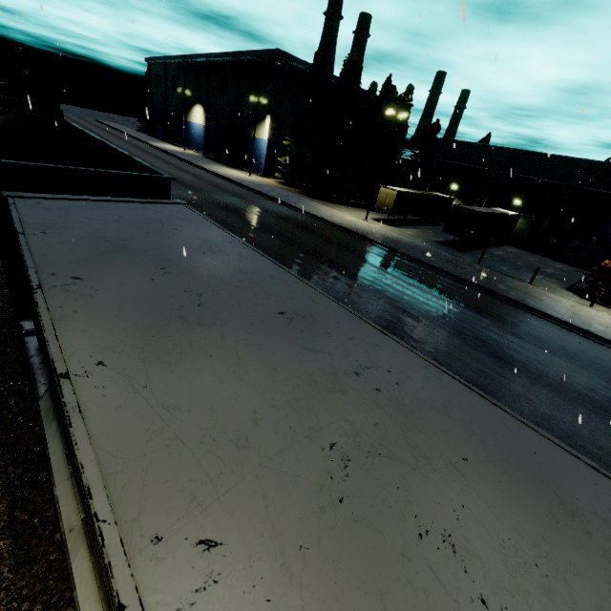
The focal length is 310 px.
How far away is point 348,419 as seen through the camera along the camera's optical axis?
74.2 inches

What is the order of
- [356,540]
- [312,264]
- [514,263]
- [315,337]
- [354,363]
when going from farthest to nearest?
[514,263]
[312,264]
[315,337]
[354,363]
[356,540]

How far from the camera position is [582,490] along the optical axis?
1.77 m

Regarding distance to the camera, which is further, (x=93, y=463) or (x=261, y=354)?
(x=261, y=354)

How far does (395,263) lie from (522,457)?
20.0 m

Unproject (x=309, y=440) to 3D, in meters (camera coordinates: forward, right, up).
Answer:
(1.69, 0.02, -0.75)

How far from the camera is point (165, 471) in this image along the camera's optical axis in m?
1.39

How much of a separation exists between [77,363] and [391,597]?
1982 mm

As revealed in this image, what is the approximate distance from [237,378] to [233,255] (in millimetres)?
2286

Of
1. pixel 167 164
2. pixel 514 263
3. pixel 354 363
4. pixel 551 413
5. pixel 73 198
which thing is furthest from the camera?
pixel 167 164

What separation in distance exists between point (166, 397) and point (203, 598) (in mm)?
961

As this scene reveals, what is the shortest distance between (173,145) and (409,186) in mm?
50905

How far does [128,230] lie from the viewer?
3955 millimetres

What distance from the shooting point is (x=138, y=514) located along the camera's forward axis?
4.01ft

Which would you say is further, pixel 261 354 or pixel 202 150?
pixel 202 150

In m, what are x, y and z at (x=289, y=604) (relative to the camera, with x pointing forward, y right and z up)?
(1.08, -0.06, -1.05)

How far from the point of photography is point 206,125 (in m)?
57.4

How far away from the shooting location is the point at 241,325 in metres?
2.56

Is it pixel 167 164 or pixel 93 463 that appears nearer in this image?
pixel 93 463

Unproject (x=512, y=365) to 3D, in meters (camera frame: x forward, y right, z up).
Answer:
(11.72, 7.93, -2.29)

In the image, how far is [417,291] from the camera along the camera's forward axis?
661 inches

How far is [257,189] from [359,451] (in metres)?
36.7

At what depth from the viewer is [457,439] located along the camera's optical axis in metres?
1.92
